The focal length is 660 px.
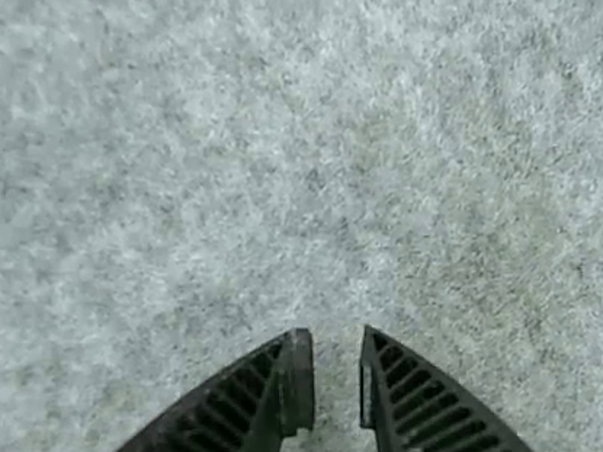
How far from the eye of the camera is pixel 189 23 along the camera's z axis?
5.20 inches

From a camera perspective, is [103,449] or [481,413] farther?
[103,449]

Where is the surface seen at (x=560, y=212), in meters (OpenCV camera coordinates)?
(0.061, -0.003, 0.154)

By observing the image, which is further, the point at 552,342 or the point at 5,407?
the point at 552,342

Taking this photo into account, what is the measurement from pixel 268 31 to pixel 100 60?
0.109ft

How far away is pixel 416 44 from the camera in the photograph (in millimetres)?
146

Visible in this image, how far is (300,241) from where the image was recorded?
13.5cm

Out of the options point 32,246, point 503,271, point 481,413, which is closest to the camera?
point 481,413

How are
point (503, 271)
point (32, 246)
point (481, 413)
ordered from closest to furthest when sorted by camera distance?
point (481, 413) → point (32, 246) → point (503, 271)

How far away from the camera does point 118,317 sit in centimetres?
12.4

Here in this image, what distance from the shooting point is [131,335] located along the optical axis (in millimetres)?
125

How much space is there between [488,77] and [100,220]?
9.0cm

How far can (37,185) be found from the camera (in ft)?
0.402

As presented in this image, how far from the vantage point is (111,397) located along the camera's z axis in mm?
123

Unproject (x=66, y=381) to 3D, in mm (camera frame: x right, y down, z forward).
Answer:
(-42, 28, 121)

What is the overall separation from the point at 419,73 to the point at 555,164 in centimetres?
4.0

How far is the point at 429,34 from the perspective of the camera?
0.147 m

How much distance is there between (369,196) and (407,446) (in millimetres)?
60

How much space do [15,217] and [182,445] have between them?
53mm

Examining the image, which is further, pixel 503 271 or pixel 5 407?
pixel 503 271

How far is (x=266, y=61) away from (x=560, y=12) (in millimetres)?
74

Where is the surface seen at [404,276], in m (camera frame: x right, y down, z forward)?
(0.022, 0.011, 0.142)

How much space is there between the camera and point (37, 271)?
12.1cm
